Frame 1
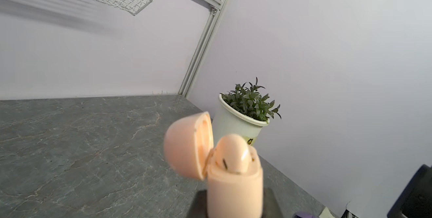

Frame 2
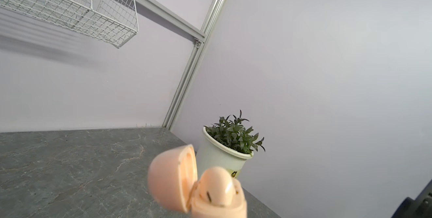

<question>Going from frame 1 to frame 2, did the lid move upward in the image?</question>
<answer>no</answer>
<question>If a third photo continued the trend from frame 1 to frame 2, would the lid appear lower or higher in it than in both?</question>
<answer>lower</answer>
